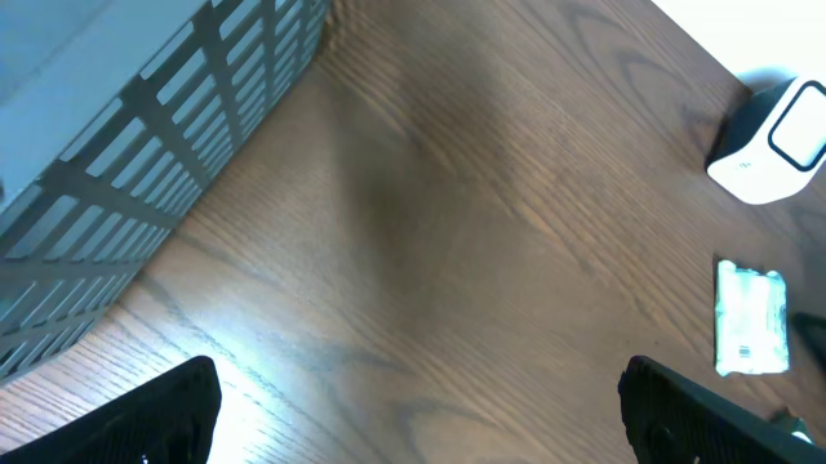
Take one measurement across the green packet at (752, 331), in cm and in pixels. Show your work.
True span ≈ 12.0 cm
Endpoints: (752, 270), (752, 373)
Span in pixels = 373 - 270 = 103 px
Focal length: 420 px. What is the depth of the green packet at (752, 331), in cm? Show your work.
Depth = focal length × true span / span in pixels = 420 × 12.0 / 103 = 48.9 cm
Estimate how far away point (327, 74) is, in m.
0.395
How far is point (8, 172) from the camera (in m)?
0.119
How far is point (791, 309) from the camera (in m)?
0.511
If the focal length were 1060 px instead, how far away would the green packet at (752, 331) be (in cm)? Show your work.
Depth = focal length × true span / span in pixels = 1060 × 12.0 / 103 = 123.5 cm
